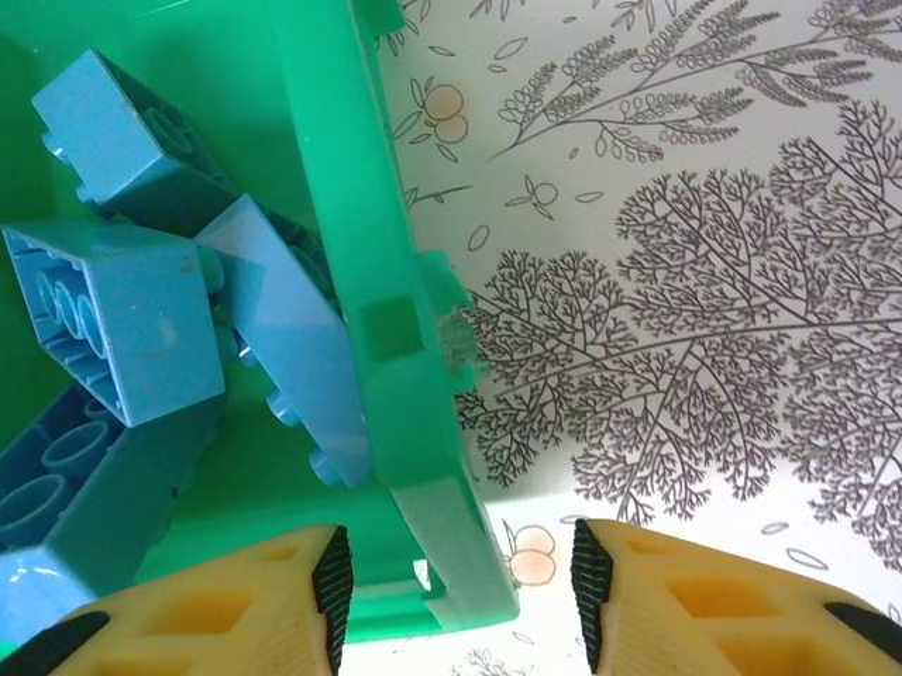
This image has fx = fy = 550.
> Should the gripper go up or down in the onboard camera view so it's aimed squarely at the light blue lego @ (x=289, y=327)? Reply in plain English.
Go up to aim at the light blue lego @ (x=289, y=327).
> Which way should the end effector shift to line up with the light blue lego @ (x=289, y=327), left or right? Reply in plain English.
Easy: left.
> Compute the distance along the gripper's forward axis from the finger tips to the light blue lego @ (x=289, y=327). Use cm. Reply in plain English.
Roughly 2.8 cm.
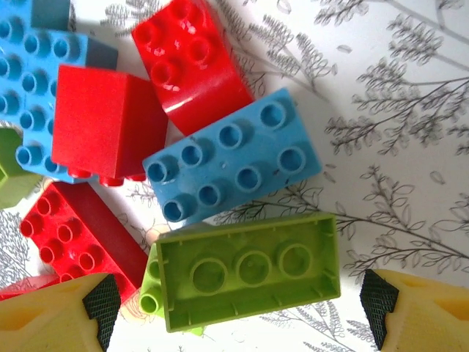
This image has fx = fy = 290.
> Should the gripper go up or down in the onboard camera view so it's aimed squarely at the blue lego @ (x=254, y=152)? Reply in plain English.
Go up to aim at the blue lego @ (x=254, y=152).
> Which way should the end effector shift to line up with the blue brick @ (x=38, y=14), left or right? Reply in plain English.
Easy: left.
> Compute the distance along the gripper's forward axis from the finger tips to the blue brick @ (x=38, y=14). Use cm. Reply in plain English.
Roughly 7.6 cm.
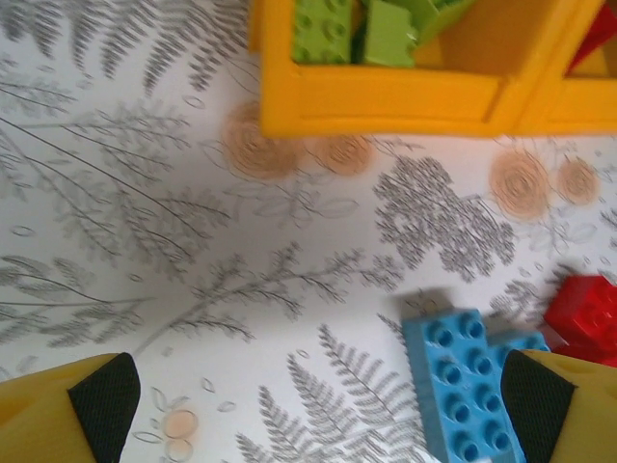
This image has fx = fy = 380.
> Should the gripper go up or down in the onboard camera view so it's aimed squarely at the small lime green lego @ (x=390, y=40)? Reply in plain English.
Go up to aim at the small lime green lego @ (x=390, y=40).
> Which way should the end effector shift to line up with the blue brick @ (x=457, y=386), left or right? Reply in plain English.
Easy: right.
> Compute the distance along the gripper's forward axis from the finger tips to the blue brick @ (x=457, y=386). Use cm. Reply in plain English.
Roughly 4.9 cm.
